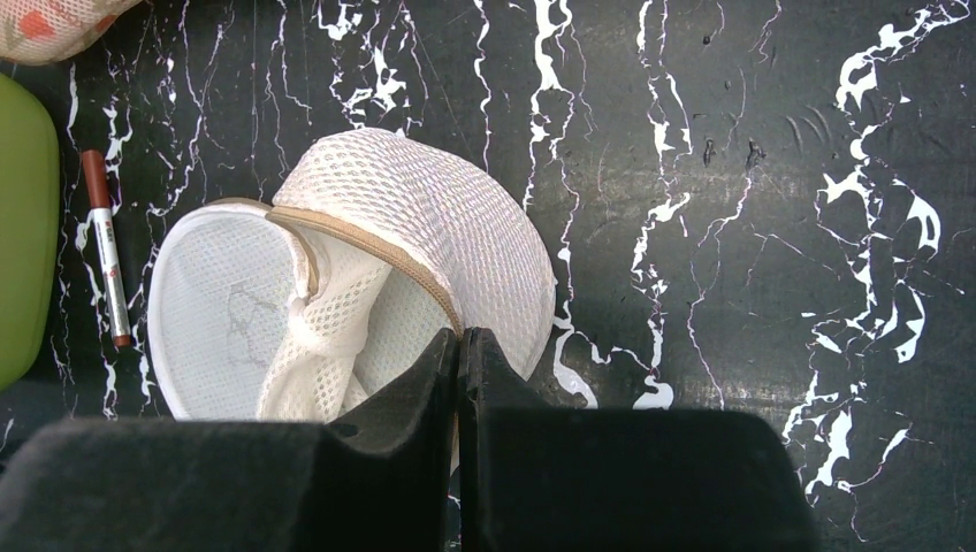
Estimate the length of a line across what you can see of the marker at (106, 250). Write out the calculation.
Real span ≈ 14.1 cm
Edge pixels: (91, 151), (122, 347)
Apparent span = √((122 - 91)² + (347 - 151)²) = 198 px
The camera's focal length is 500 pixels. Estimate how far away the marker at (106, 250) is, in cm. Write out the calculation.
Distance = focal length · real span / apparent span = 500 · 14.1 / 198 = 35.6 cm
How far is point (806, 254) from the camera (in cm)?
24.4
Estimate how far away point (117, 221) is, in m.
0.360
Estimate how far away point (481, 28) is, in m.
0.283
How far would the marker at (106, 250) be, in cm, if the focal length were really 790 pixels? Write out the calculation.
Distance = focal length · real span / apparent span = 790 · 14.1 / 198 = 56.3 cm
